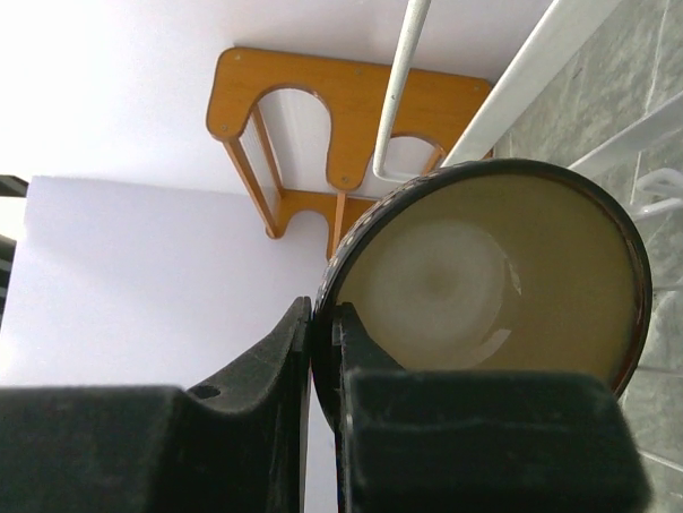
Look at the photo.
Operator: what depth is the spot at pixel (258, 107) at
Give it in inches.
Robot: The spot at pixel (258, 107) lies at roughly 24.3 inches from the camera.
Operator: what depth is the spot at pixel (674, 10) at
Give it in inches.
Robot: The spot at pixel (674, 10) lies at roughly 8.7 inches from the camera.
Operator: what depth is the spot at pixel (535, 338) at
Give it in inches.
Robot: The spot at pixel (535, 338) lies at roughly 6.4 inches from the camera.
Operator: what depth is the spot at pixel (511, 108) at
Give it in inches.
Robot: The spot at pixel (511, 108) lies at roughly 5.8 inches from the camera.
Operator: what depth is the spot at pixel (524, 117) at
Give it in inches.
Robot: The spot at pixel (524, 117) lies at roughly 15.7 inches from the camera.
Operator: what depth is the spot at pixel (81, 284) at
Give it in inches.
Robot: The spot at pixel (81, 284) lies at roughly 38.2 inches from the camera.
